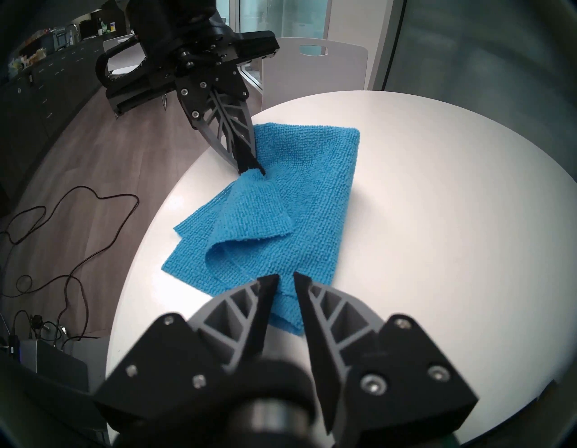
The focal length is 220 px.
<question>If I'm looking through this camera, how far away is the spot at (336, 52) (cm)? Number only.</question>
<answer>79.2</answer>
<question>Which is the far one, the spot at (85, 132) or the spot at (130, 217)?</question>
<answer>spot at (85, 132)</answer>
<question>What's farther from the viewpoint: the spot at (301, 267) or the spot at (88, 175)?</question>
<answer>spot at (88, 175)</answer>
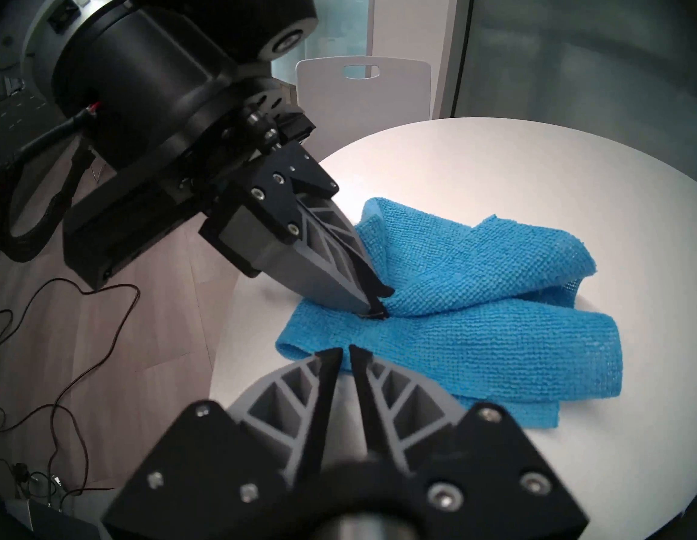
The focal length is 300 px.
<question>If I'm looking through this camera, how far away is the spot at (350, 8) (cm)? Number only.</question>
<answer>147.0</answer>
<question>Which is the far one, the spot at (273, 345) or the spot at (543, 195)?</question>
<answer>spot at (543, 195)</answer>
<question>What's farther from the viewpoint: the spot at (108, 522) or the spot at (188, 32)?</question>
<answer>spot at (188, 32)</answer>
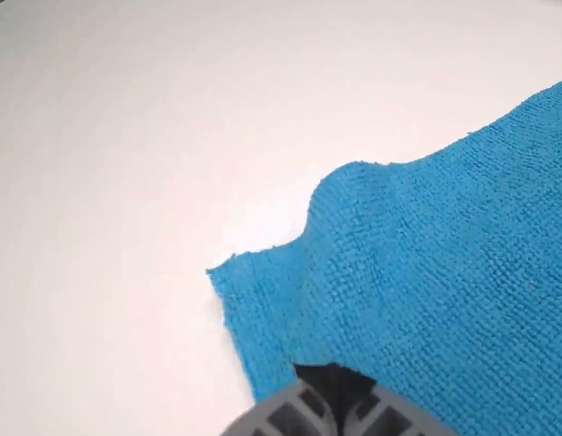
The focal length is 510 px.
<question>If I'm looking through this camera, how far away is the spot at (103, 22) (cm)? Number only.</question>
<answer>44.2</answer>
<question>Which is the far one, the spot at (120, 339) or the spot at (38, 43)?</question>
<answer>spot at (38, 43)</answer>
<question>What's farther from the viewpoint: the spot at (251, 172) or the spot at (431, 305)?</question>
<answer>spot at (251, 172)</answer>
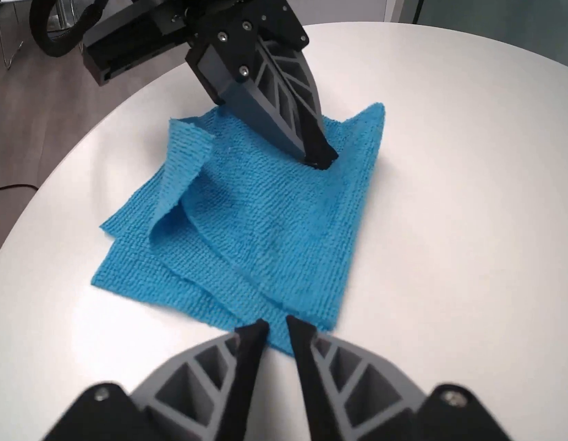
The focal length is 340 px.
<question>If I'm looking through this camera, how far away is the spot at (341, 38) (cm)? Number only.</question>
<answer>38.2</answer>
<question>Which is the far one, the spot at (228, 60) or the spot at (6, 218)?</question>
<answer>spot at (6, 218)</answer>
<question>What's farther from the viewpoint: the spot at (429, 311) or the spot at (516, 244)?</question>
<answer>spot at (516, 244)</answer>
